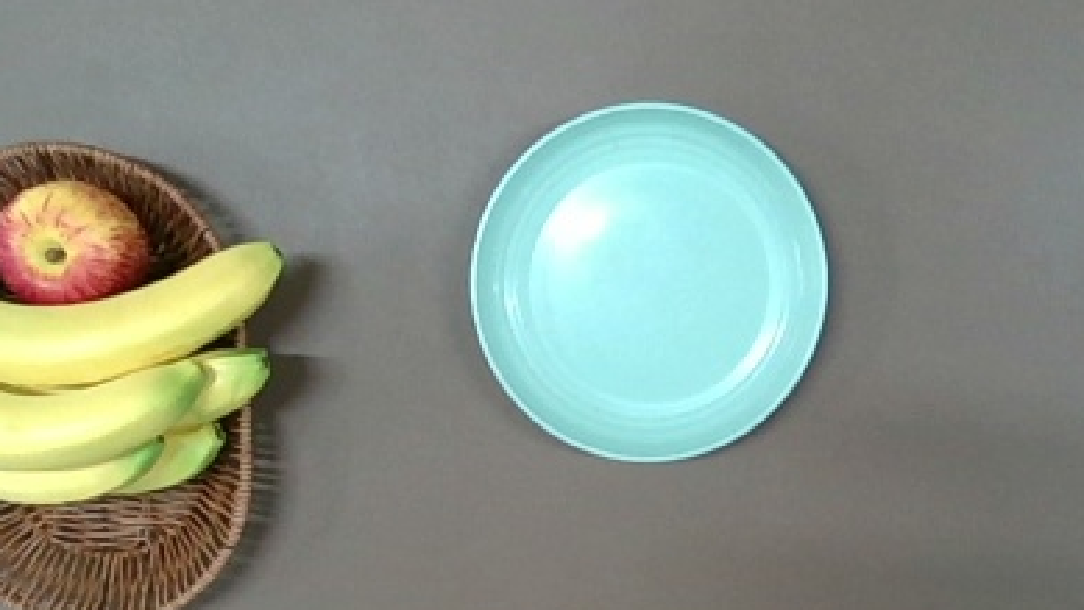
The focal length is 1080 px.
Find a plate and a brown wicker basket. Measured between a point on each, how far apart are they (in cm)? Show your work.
Plate: at (650, 249), depth ~ 61.8 cm
Brown wicker basket: at (98, 564), depth ~ 65.2 cm
Difference across the image ~ 38.2 cm
Depth difference = 65.2 - 61.8 = 3.4 cm
Straight-line distance = sqrt(difference across the image**2 + depth difference**2) = sqrt(38.2**2 + 3.4**2) = 38.4 cm
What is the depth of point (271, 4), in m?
0.607
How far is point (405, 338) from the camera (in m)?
0.635
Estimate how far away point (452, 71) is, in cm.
61.0
